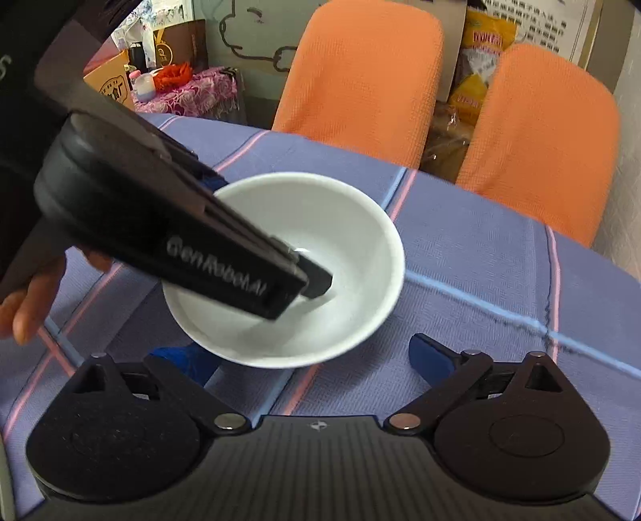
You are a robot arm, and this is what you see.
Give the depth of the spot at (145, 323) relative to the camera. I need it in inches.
approx. 6.5 in
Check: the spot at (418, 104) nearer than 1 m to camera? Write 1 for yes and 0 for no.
1
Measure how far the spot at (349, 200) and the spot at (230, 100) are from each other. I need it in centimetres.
approx. 135.0 cm
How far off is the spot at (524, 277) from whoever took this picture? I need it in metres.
approx. 0.193 m
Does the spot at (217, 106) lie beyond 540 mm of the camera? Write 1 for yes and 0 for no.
1
